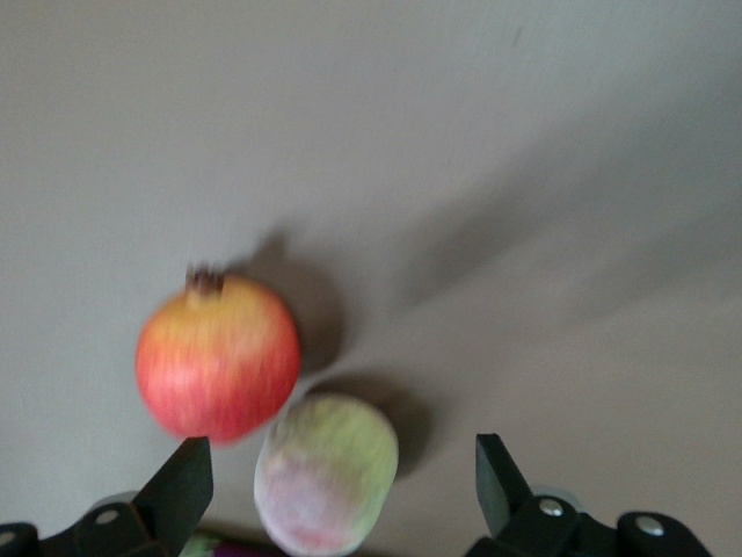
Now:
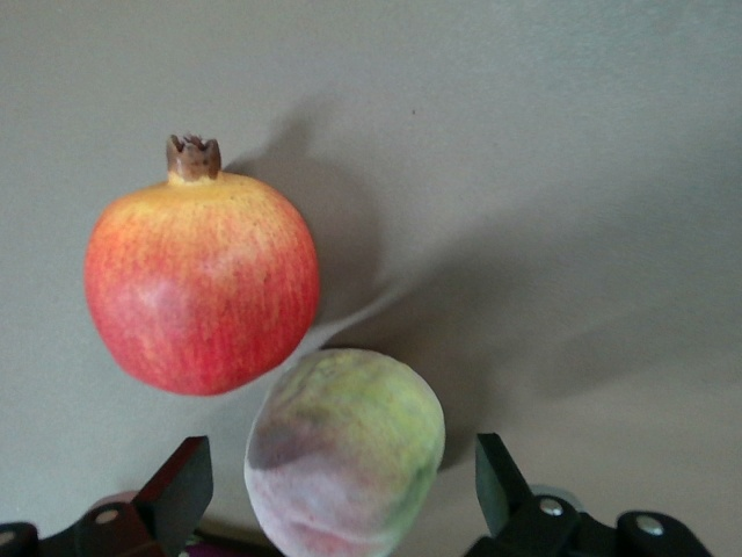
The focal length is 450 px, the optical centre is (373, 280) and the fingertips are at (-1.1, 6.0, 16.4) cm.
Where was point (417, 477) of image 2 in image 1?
[375, 490]
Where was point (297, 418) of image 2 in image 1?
[289, 455]
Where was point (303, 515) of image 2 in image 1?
[296, 523]
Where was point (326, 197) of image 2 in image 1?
[301, 287]
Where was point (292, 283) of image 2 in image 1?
[280, 364]
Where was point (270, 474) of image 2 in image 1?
[272, 495]
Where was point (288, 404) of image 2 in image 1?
[282, 445]
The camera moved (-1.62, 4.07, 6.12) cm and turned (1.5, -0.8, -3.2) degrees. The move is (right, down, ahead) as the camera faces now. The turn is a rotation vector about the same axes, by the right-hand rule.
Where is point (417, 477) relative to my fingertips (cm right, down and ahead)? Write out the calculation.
In image 1: (375, 490)
Lens distortion: small
Corrected for the turn = (375, 490) rotated by (-1.5, 0.8, 3.2) degrees = (369, 504)
Disparity in x = 369 - 417 = -48 px
Pixels from centre = 369 - 373 = -4 px
Depth = (focal length * move right - pixels from centre * move ahead) / disparity = (450 * (-1.62) - (-4) * 6.12) / (-48) = (-729 - (-24.48)) / (-48) = -704.52 / (-48) = 14.7 cm
Right of the camera = (x - centre x) * depth / focal length = (417 - 373) * 14.7 / 450 = 1.4 cm
Down from the camera = (y - centre y) * depth / focal length = (477 - 280) * 14.7 / 450 = 6.4 cm
From the fingertips = (right, down, depth) - fingertips = (1.4, 6.4, 14.7) - (-1.1, 6.0, 16.4) = (2.5, 0.4, -1.7) cm
Between the fingers? maybe
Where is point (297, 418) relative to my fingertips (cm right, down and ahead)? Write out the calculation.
In image 1: (289, 455)
Lens distortion: small
Corrected for the turn = (289, 455) rotated by (-1.5, 0.8, 3.2) degrees = (285, 463)
Disparity in y = 463 - 418 = 45 px
Pixels from centre = 463 - 280 = 183 px
Depth = (focal length * move down - pixels from centre * move ahead) / disparity = (450 * 4.07 - 183 * 6.12) / 45 = (1831.5 - 1119.96) / 45 = 711.54 / 45 = 15.8 cm
Right of the camera = (x - centre x) * depth / focal length = (297 - 373) * 15.8 / 450 = -2.7 cm
Down from the camera = (y - centre y) * depth / focal length = (418 - 280) * 15.8 / 450 = 4.8 cm
From the fingertips = (right, down, depth) - fingertips = (-2.7, 4.8, 15.8) - (-1.1, 6.0, 16.4) = (-1.6, -1.2, -0.6) cm
Between the fingers? maybe
